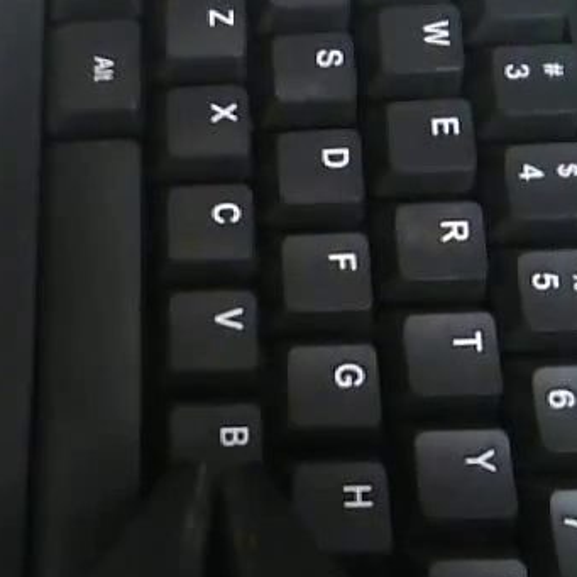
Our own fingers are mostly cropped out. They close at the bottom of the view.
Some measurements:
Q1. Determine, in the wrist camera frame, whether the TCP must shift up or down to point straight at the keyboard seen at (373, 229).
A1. To face the keyboard seen at (373, 229) head-on, the arm should shift in its camera frame up.

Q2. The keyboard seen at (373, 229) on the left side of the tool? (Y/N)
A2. N

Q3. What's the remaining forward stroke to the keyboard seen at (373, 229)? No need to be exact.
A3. The fingertips would come level with the keyboard seen at (373, 229) after a forward move of 0.04 m.

